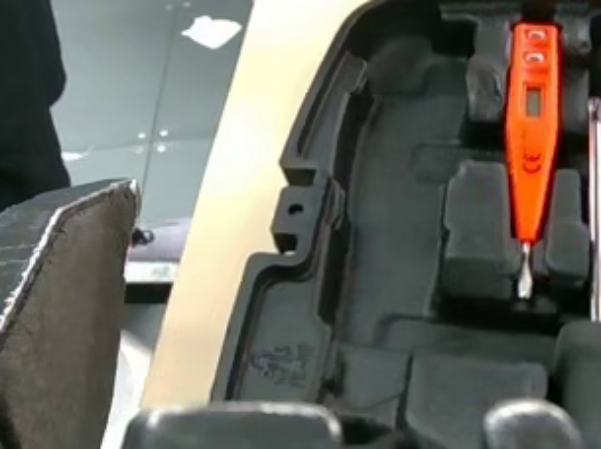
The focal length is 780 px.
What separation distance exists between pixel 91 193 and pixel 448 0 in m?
0.248

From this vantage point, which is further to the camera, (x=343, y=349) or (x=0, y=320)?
(x=343, y=349)

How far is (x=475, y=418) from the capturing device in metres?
0.191

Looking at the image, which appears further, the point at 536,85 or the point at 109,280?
the point at 536,85

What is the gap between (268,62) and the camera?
338 mm

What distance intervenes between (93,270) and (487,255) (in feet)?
0.516

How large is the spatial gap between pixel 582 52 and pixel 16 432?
10.32 inches

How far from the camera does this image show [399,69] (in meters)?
0.306

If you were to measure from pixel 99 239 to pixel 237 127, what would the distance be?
23.0 cm

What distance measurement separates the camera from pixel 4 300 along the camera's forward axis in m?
0.065

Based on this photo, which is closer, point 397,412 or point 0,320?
point 0,320

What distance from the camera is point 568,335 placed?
20.1 cm

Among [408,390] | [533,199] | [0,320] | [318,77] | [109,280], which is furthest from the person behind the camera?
[318,77]

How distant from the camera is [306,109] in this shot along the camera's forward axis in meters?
0.264

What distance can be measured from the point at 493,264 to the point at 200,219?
111 millimetres

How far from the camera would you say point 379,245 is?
0.830ft

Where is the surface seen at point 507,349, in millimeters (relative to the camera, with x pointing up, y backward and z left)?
(-35, -219, -58)

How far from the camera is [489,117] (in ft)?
0.877

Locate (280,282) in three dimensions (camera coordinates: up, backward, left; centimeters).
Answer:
(-1.6, -22.5, 0.5)

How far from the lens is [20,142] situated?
622 millimetres

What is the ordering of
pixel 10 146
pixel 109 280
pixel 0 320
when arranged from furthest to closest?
pixel 10 146 > pixel 109 280 > pixel 0 320

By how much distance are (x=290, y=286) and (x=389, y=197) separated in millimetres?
60

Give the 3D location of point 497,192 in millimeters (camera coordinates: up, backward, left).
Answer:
(10, -236, -60)
